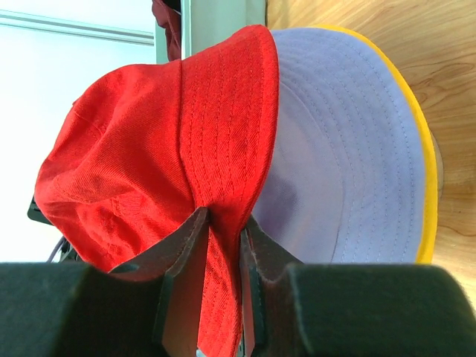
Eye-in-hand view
[request] In which direction and by how much should the end effector translate sideways to align with the red hat at (159, 141)? Roughly is fine.
[reply] left 4 cm
[request] How far should I advance the hand so its fingertips are level with the red hat at (159, 141)? Roughly is fine.
[reply] 4 cm
